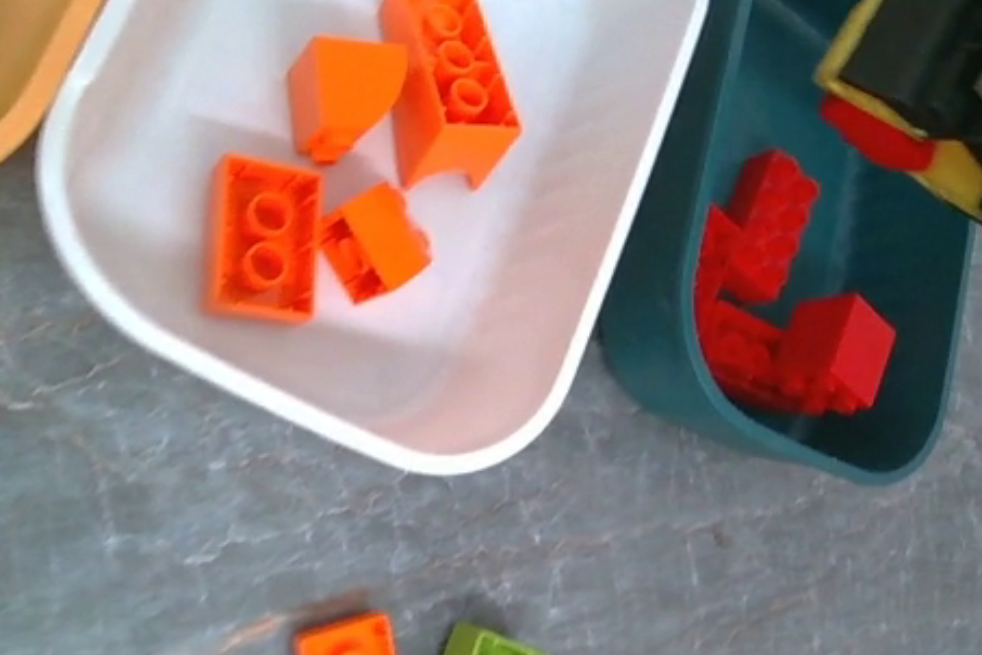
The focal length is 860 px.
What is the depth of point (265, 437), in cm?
28.9
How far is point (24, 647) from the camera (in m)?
0.251
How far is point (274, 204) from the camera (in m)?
0.271
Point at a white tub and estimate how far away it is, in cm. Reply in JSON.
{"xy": [558, 250], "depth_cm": 30.4}
